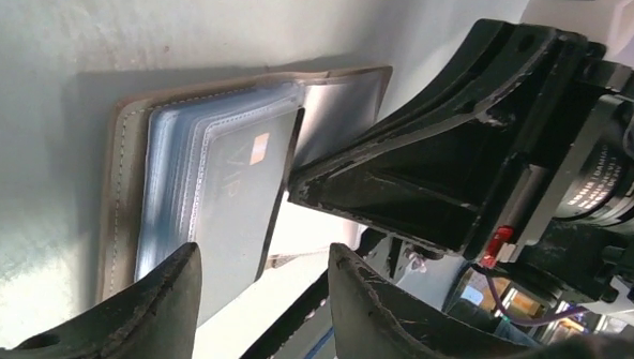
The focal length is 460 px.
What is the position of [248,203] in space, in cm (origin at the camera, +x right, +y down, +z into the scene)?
(-2.6, 0.9, 17.1)

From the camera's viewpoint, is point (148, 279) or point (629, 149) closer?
point (148, 279)

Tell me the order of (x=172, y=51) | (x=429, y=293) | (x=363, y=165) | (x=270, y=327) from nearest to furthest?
(x=172, y=51)
(x=363, y=165)
(x=270, y=327)
(x=429, y=293)

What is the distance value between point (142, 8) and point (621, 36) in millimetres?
197

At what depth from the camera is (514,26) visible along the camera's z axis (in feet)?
0.709

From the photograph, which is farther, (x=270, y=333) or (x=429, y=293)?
(x=429, y=293)

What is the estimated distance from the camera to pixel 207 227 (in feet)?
0.504

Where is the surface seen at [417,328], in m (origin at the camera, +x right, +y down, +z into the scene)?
(0.017, 0.026, 0.081)

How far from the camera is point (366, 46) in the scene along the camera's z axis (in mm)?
221

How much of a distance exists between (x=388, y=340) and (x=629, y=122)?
0.608ft

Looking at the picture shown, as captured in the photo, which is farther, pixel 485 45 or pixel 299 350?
pixel 299 350

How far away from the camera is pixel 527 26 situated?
20.2 centimetres

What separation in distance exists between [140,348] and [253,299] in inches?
6.98

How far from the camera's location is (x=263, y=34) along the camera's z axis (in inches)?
6.28

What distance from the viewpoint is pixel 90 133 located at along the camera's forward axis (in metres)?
0.120

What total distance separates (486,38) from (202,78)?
0.140 m

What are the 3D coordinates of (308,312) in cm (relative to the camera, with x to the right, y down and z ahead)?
(-0.7, 9.6, 32.9)

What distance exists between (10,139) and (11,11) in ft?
0.096

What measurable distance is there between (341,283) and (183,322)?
0.133 feet

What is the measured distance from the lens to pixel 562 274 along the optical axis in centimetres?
38.7

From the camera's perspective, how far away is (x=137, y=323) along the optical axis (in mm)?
79

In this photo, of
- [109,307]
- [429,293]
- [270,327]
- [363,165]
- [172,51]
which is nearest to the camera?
[109,307]

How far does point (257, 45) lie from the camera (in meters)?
0.159
